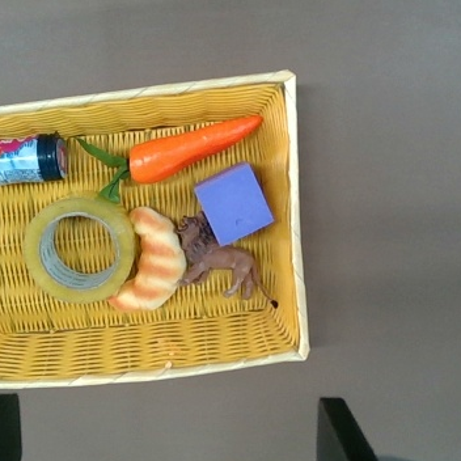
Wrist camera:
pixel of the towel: Can't see any towel
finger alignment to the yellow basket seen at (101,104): Left by 9 cm; up by 14 cm
